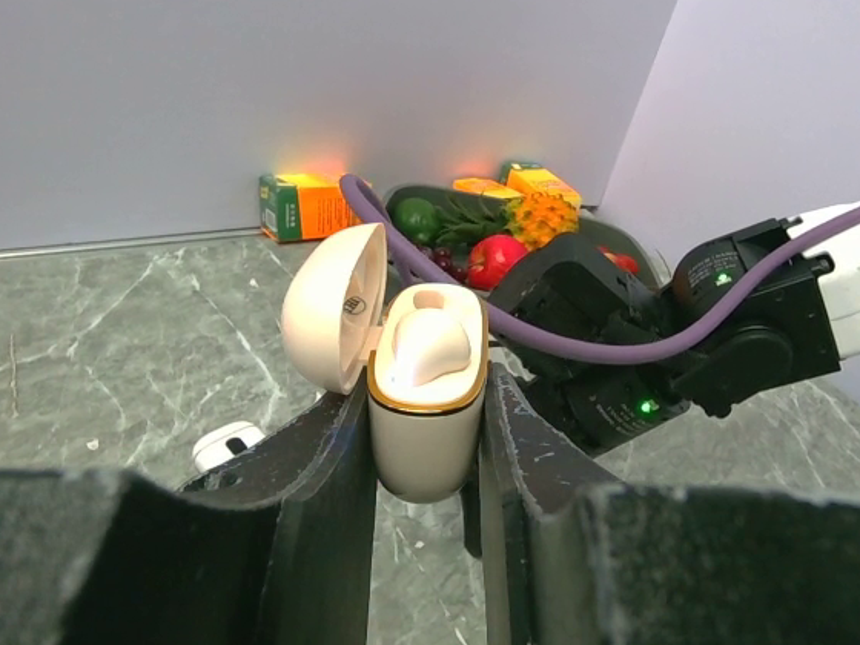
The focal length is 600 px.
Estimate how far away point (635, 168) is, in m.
1.01
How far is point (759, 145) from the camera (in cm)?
82.8
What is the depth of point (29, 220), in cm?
63.3
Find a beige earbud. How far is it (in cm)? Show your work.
Pixel: (433, 349)
Edge pixels: (393, 347), (470, 347)
Size in pixels = 470 − 393 = 77 px
Real size ≈ 1.4 cm
Distance from the camera = focal length × real size / size in pixels = 600 × 1.4 / 77 = 10.9 cm
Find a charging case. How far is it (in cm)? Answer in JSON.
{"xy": [337, 327], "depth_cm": 10.2}
